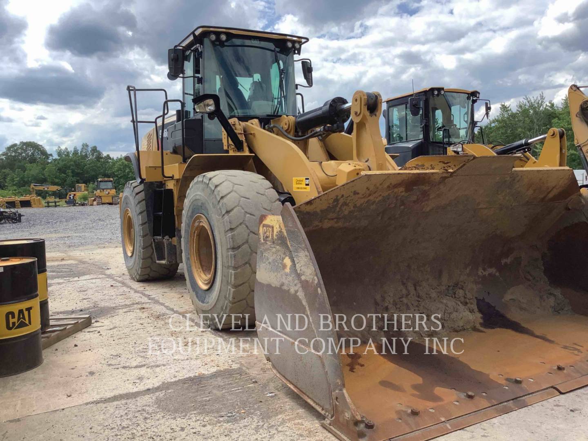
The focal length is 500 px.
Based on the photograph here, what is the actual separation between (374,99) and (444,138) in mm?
7313

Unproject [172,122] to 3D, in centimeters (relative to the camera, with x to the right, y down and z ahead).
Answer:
(-158, -128, 646)

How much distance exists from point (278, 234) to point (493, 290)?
200 cm

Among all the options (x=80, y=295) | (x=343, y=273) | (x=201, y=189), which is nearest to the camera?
(x=343, y=273)

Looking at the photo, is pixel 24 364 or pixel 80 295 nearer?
pixel 24 364

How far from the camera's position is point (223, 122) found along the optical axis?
4703mm

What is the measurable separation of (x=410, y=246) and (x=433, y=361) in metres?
0.90

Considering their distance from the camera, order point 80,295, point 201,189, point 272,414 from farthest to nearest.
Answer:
point 80,295 > point 201,189 > point 272,414

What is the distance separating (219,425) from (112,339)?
6.63ft

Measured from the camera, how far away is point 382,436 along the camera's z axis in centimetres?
232

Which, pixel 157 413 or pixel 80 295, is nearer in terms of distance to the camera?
pixel 157 413

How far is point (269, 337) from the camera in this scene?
3.05 meters

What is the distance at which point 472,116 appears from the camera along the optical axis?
11.3 metres

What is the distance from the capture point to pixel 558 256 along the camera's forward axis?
4000mm

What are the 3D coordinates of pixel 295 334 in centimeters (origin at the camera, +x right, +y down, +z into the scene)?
(1, 63, 275)

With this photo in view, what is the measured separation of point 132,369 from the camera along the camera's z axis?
138 inches

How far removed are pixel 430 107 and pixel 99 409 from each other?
925 centimetres

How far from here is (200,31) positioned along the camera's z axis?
5.22m

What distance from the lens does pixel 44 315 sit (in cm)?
434

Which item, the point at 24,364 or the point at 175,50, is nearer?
the point at 24,364

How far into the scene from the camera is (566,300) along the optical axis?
3.88 metres

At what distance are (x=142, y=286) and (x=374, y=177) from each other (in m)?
4.60

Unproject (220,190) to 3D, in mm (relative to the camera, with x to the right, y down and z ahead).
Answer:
(-596, -239, 4016)
